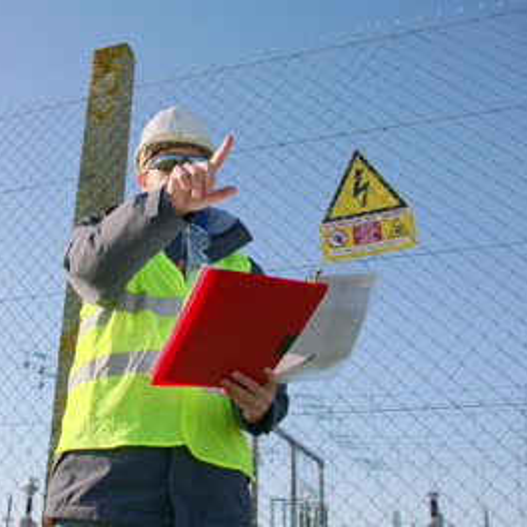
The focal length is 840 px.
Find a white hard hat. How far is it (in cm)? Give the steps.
Location: (172, 134)
Opposite edges: (134, 150), (208, 126)
Size in the image = √((208 - 134)² + (150 - 126)²) = 78 px
Actual size ≈ 20.7 cm
Depth = focal length × actual size / size in the image = 840 × 20.7 / 78 = 222.9 cm
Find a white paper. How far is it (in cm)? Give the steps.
Location: (330, 326)
Opposite edges: (298, 380), (364, 270)
Size in the image = √((364 - 298)² + (380 - 270)²) = 128 px
Actual size ≈ 24.5 cm
Depth = focal length × actual size / size in the image = 840 × 24.5 / 128 = 160.8 cm
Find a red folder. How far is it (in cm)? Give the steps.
Location: (234, 328)
Opposite edges: (152, 372), (324, 284)
Size in the image = √((324 - 152)² + (372 - 284)²) = 193 px
Actual size ≈ 35.8 cm
Depth = focal length × actual size / size in the image = 840 × 35.8 / 193 = 155.8 cm
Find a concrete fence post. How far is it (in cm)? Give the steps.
Location: (96, 184)
Opposite edges: (44, 480), (120, 44)
Size in the image = √((120 - 44)² + (480 - 44)²) = 443 px
Actual size ≈ 182.1 cm
Depth = focal length × actual size / size in the image = 840 × 182.1 / 443 = 345.3 cm
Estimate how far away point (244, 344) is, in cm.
161.4
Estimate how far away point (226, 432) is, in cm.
189.8
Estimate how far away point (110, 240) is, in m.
1.713
